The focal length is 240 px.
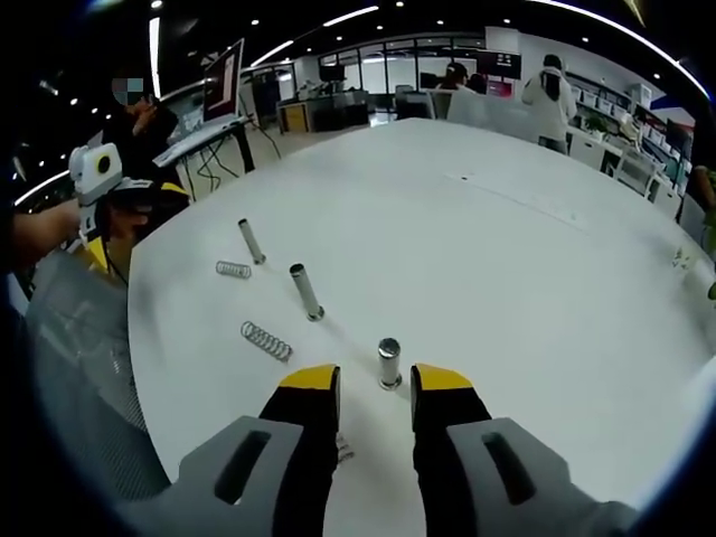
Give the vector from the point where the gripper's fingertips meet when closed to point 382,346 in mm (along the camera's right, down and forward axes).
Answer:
(4, -20, -5)

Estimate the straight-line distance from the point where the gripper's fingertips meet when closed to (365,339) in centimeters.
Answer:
5.9

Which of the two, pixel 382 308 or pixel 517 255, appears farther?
pixel 517 255

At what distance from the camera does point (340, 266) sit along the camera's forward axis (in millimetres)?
249

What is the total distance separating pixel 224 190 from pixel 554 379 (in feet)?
2.244

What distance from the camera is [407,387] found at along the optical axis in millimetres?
150

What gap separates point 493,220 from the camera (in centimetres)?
29.0

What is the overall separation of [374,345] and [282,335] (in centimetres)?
8.1

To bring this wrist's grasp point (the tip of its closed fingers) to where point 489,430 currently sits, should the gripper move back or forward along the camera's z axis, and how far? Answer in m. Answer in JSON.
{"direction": "back", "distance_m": 0.074}

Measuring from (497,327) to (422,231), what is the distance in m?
0.150

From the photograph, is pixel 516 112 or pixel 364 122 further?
pixel 364 122

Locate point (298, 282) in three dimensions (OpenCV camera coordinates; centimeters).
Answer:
(-5.2, 1.2, 17.3)

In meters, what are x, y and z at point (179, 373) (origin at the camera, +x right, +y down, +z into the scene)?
(-0.183, 0.104, 0.160)

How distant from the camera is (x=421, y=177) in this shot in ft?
1.335

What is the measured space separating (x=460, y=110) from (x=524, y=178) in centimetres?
77.2

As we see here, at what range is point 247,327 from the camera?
19.8cm

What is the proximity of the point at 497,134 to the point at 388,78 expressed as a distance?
4739 mm

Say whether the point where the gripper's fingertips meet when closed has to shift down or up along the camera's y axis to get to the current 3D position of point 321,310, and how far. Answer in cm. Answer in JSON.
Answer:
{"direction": "up", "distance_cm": 2.3}

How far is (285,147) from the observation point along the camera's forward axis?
3.570 m

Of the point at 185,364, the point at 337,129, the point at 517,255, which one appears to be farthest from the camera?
the point at 337,129

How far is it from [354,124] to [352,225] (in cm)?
492.0

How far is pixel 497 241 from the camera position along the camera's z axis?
25.8cm

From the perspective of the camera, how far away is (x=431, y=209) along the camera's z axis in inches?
12.53

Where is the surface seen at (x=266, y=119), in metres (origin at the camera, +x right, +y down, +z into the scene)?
(-2.167, -3.194, 4.079)

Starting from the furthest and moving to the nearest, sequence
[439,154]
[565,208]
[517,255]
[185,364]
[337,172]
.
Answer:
[439,154], [337,172], [565,208], [517,255], [185,364]

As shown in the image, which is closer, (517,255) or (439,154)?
(517,255)

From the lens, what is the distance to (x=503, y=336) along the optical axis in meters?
0.168
